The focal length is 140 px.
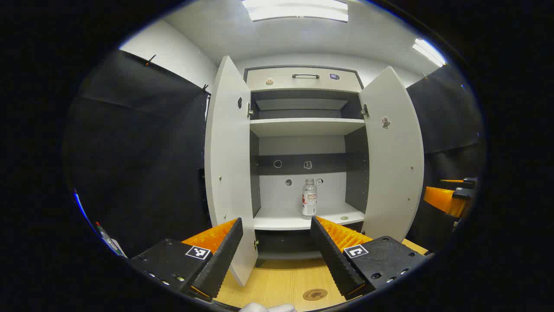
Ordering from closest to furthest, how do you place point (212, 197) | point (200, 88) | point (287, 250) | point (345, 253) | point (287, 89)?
point (345, 253) → point (212, 197) → point (287, 89) → point (287, 250) → point (200, 88)

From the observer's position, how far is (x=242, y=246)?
0.319 m

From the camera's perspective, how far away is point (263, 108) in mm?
675

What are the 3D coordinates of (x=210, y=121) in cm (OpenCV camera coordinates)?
(-12.9, -7.7, 22.8)

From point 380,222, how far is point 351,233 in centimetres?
41.2

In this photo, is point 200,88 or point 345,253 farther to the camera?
point 200,88

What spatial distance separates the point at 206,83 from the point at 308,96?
1.444 m

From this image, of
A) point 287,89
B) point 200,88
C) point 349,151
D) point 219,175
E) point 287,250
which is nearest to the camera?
point 219,175

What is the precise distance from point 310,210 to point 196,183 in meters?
0.805

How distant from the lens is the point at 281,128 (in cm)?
54.7

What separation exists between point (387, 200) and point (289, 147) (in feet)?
1.742

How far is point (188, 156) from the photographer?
0.814 meters

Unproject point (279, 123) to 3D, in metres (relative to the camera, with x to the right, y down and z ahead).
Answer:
(-0.002, -0.139, 0.472)

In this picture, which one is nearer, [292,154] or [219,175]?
[219,175]

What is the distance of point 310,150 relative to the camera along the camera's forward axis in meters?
0.712

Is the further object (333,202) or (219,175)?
(333,202)

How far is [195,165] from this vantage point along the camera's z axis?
87.8 cm

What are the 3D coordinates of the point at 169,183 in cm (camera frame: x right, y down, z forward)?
(-67.0, 16.7, 63.6)

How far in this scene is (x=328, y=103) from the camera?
1.976 feet

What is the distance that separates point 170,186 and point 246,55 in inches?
73.00

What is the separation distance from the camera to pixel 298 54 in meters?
1.312

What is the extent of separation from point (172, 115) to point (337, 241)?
3.301ft

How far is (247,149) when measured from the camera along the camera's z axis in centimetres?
43.2
